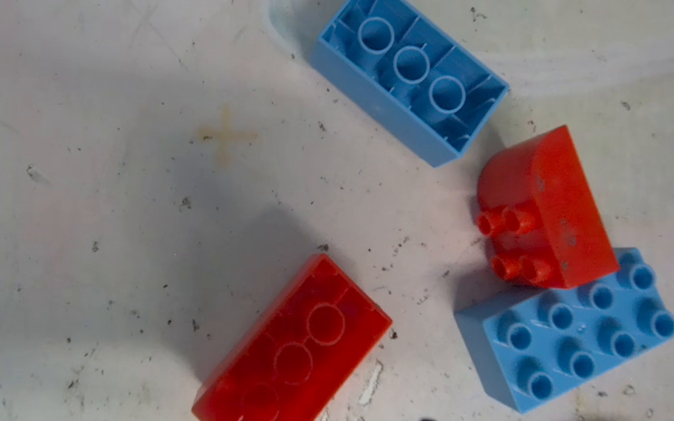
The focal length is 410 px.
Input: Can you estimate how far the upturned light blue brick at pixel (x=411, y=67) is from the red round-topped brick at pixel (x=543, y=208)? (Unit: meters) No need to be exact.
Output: 0.06 m
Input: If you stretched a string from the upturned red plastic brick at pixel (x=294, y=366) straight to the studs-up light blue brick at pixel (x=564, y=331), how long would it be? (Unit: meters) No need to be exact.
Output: 0.09 m
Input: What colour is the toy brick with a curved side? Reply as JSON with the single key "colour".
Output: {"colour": "red"}
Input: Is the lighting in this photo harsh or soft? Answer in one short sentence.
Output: The lighting is soft, with blurry-edged shadows.
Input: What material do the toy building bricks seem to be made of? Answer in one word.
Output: Plastic
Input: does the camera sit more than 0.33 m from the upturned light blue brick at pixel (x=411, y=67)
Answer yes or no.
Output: No
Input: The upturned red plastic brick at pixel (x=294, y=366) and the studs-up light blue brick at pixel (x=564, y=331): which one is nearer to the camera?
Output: The upturned red plastic brick
